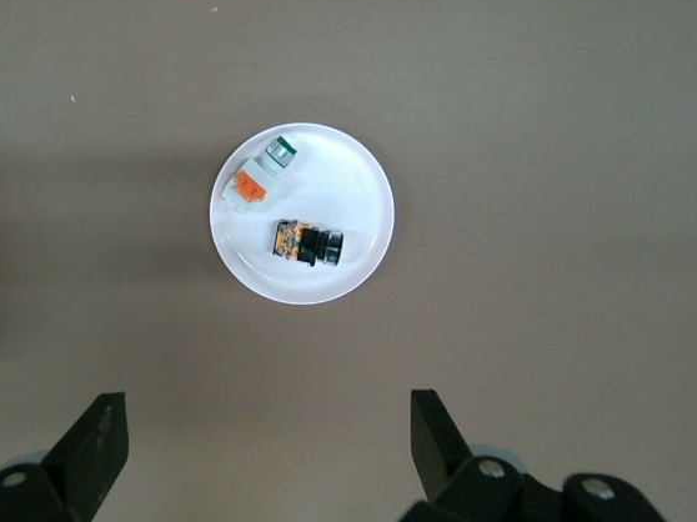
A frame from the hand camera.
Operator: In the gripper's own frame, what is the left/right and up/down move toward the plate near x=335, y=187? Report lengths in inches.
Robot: 1.9 in to the right / 2.3 in up
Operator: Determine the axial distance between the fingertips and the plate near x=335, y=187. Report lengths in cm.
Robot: 33.4 cm
